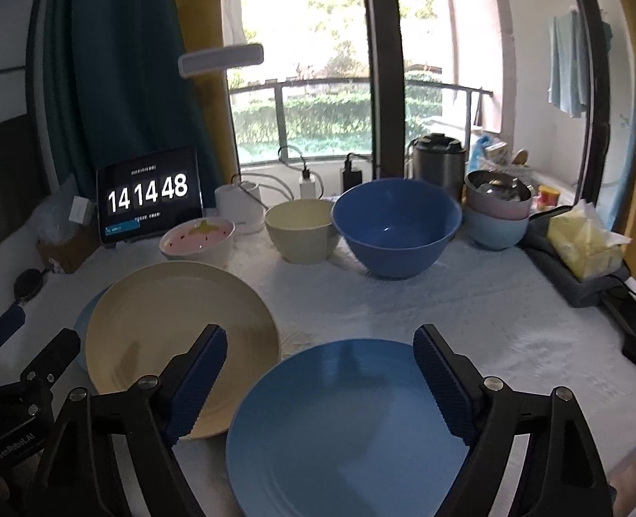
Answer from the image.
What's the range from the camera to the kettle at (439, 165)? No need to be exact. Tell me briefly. About 35 cm from the camera.
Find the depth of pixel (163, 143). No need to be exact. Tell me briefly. About 50 cm from the camera.
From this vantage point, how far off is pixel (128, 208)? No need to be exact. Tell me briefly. Roughly 47 cm.
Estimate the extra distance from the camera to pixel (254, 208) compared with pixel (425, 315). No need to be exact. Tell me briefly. Around 23 cm deeper.
